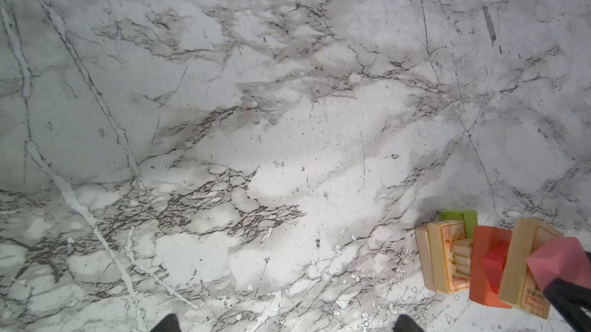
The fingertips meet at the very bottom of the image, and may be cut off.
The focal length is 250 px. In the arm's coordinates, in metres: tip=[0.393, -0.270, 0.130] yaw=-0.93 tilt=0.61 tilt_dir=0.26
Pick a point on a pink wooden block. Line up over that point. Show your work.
Pink wooden block: at (561, 263)
Where the gripper would land: (246, 264)
Error right in the picture ≈ 0.182 m
Error up in the picture ≈ 0.011 m
Picture right, in the arm's axes = (cos(yaw), sin(yaw)) = (cos(-0.93), sin(-0.93)) = (0.598, -0.802)
Picture up, in the arm's axes = (-sin(yaw), cos(yaw)) = (0.802, 0.598)
Move = error right * picture right + error up * picture up = 0.182 * (0.598, -0.802) + 0.011 * (0.802, 0.598) = (0.118, -0.139) m
Goal = tip + move = (0.393, -0.270) + (0.118, -0.139) = (0.511, -0.409) m
Distance to move = sqrt(0.118^2 + (-0.139)^2) = 0.182 m
Already lined up (within 0.02 m)? 0.182 >= 0.02, so no
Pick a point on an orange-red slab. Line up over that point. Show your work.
Orange-red slab: at (479, 289)
Where the gripper would land: (246, 264)
Error right in the picture ≈ 0.183 m
Error up in the picture ≈ -0.018 m
Picture right, in the arm's axes = (cos(yaw), sin(yaw)) = (cos(-0.93), sin(-0.93)) = (0.598, -0.802)
Picture up, in the arm's axes = (-sin(yaw), cos(yaw)) = (0.802, 0.598)
Move = error right * picture right + error up * picture up = 0.183 * (0.598, -0.802) + (-0.018) * (0.802, 0.598) = (0.095, -0.158) m
Goal = tip + move = (0.393, -0.270) + (0.095, -0.158) = (0.488, -0.428) m
Distance to move = sqrt(0.095^2 + (-0.158)^2) = 0.184 m
Already lined up (within 0.02 m)? 0.184 >= 0.02, so no
